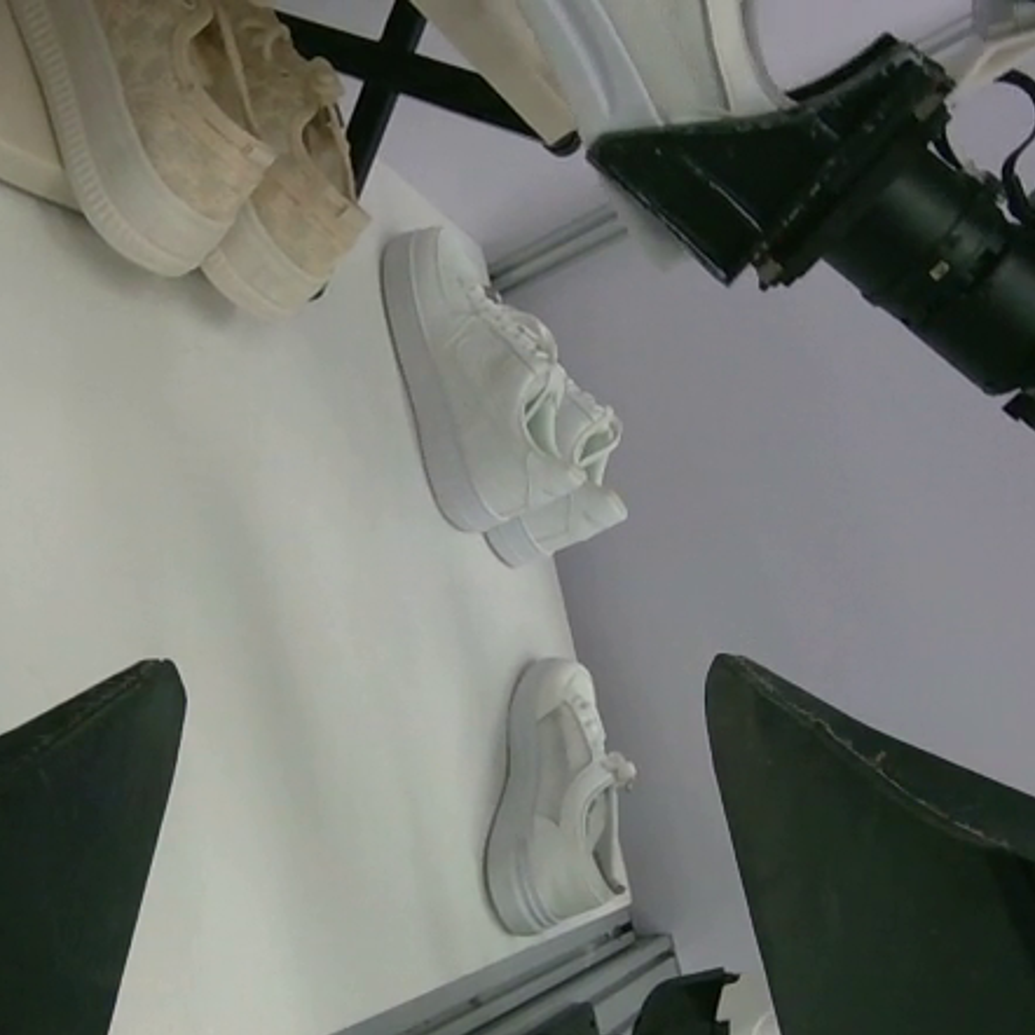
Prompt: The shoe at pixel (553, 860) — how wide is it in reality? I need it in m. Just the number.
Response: 0.08

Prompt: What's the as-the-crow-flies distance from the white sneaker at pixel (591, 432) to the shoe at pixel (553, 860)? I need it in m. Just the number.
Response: 0.37

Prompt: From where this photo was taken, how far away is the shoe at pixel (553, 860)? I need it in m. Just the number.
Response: 0.61

